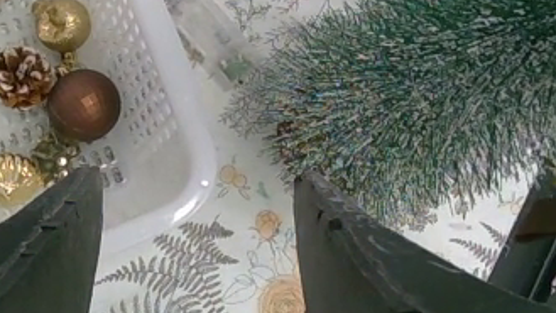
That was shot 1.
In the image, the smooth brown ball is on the left.
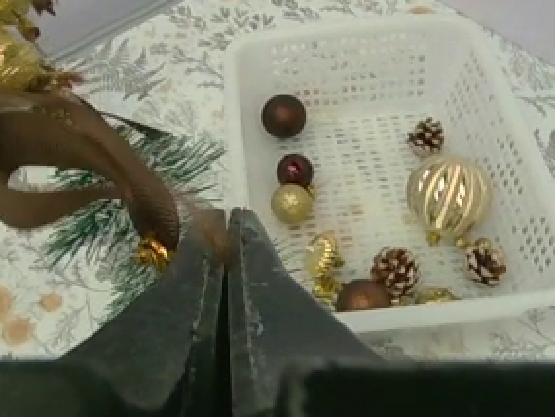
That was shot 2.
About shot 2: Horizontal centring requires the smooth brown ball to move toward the left.
